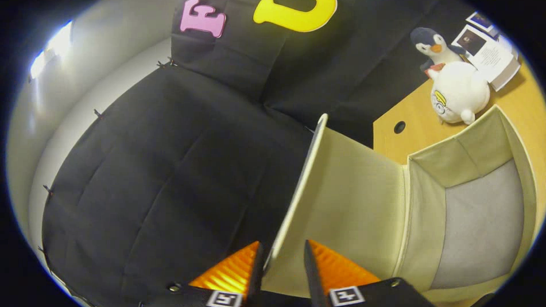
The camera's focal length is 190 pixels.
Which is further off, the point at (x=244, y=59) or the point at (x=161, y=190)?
the point at (x=244, y=59)
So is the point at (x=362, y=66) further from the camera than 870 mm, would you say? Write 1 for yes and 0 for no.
0
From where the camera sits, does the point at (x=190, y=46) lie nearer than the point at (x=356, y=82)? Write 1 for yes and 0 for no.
0
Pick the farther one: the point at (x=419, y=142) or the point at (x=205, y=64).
the point at (x=205, y=64)
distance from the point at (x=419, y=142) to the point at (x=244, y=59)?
861 mm
